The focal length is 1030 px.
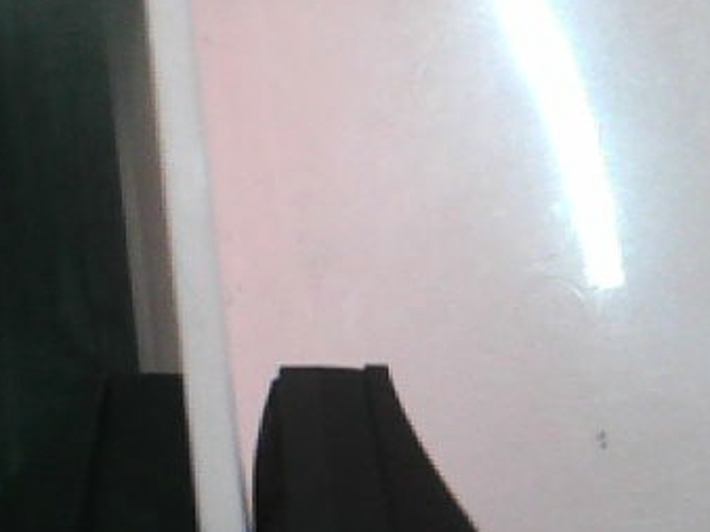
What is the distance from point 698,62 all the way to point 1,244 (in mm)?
150

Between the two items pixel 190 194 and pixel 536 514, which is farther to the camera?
pixel 536 514

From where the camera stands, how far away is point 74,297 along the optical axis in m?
0.223

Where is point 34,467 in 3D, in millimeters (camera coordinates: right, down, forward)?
(-29, 18, 92)

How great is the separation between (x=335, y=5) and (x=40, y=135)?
0.074 m

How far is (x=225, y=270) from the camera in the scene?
0.658 ft

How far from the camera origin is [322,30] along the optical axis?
200 mm

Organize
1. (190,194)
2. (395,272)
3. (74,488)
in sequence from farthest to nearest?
(395,272) → (190,194) → (74,488)

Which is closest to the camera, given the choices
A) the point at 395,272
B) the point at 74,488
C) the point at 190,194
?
the point at 74,488

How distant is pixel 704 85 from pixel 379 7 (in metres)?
0.066

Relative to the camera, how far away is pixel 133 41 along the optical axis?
239 mm

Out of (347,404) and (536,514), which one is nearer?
(347,404)

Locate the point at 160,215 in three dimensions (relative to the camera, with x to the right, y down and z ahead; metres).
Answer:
(-0.044, -0.011, 0.234)

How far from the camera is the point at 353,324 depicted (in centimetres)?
20.1

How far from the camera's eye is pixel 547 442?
0.203 m

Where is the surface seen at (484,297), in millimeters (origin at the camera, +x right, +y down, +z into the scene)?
(24, 6, 202)

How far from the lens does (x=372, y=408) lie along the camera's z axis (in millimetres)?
102

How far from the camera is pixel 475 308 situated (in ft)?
0.664

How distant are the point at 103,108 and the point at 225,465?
150mm

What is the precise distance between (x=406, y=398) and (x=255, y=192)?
4.9cm

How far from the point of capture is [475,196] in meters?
0.202

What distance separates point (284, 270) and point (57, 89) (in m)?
0.072
